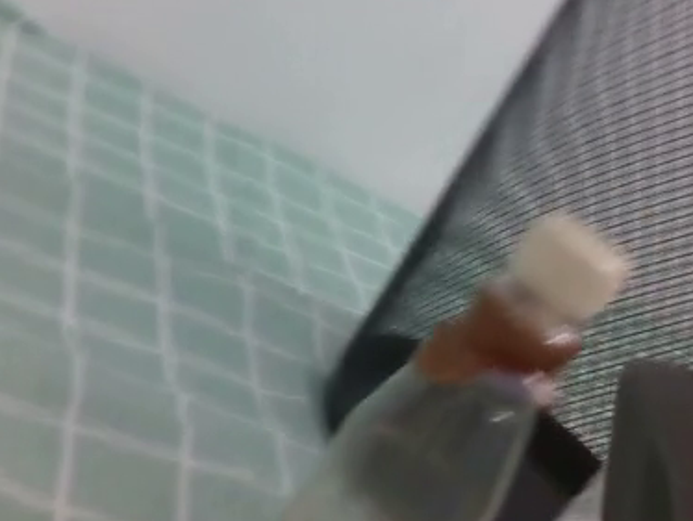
(1) Which is nearer in depth, pixel (x=284, y=41) or the beige-capped bottle at (x=508, y=323)?
Solution: beige-capped bottle at (x=508, y=323)
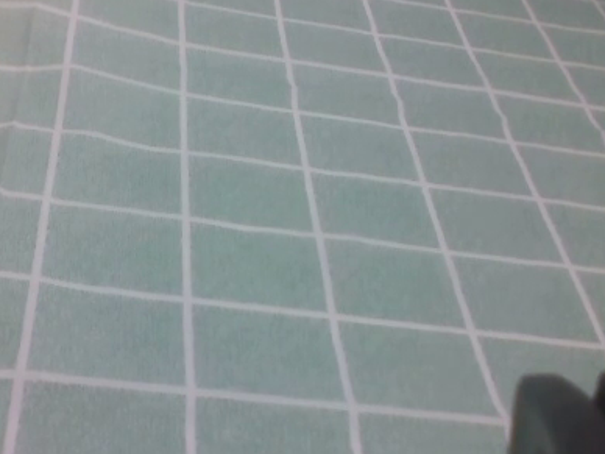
(2) Which is nearer in depth, pixel (x=463, y=326) or pixel (x=601, y=404)?
Solution: pixel (x=601, y=404)
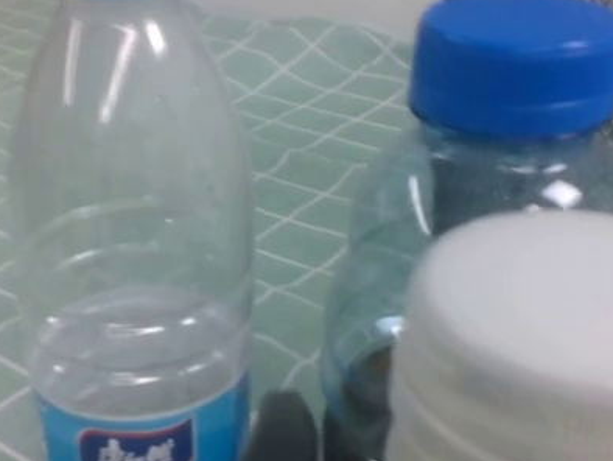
(3) Which is nearer in depth, pixel (x=78, y=405) or pixel (x=246, y=24)?
Solution: pixel (x=78, y=405)
